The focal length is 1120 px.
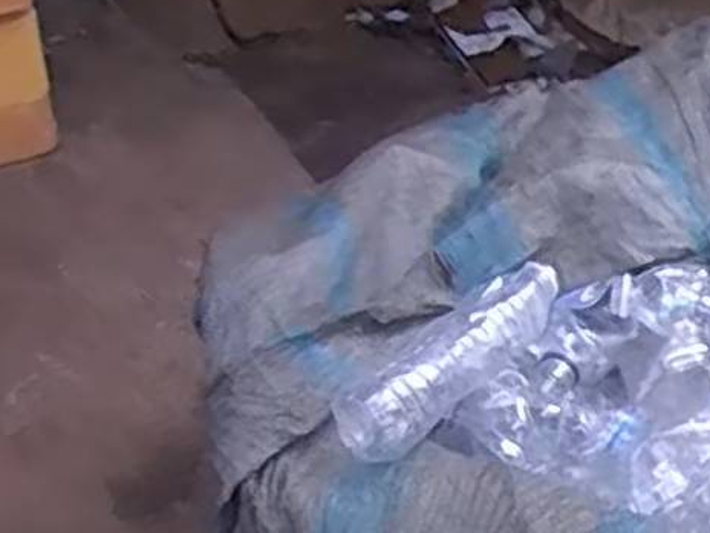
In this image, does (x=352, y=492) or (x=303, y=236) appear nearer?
(x=352, y=492)

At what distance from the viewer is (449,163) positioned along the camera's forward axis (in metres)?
0.925

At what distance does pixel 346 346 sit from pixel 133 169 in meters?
0.718

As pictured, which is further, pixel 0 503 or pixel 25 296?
pixel 25 296

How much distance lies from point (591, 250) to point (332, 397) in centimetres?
24.4

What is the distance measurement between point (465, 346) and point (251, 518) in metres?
0.183

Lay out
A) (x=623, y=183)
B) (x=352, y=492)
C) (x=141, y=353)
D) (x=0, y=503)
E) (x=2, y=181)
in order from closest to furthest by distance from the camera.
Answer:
(x=352, y=492) < (x=623, y=183) < (x=0, y=503) < (x=141, y=353) < (x=2, y=181)

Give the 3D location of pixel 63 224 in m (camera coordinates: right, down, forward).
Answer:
(-0.344, -0.049, 1.332)

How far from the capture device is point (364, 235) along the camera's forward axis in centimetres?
83.8

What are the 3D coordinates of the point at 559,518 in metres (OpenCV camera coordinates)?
(0.116, 0.143, 0.634)

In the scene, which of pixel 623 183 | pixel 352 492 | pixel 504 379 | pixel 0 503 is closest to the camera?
pixel 352 492

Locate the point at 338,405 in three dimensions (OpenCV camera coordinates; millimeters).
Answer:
(-10, 90, 729)

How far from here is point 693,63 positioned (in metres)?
0.947

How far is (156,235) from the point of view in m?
1.320

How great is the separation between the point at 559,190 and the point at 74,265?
64.4cm

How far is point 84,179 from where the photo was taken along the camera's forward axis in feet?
4.567

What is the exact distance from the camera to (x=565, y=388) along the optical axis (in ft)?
2.611

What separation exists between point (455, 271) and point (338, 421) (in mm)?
157

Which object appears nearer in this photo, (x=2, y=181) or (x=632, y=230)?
(x=632, y=230)

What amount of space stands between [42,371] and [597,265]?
24.33 inches

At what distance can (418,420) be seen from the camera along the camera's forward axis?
73.2 cm

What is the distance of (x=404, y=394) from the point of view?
2.394 feet

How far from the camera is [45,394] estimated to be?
115.2 cm
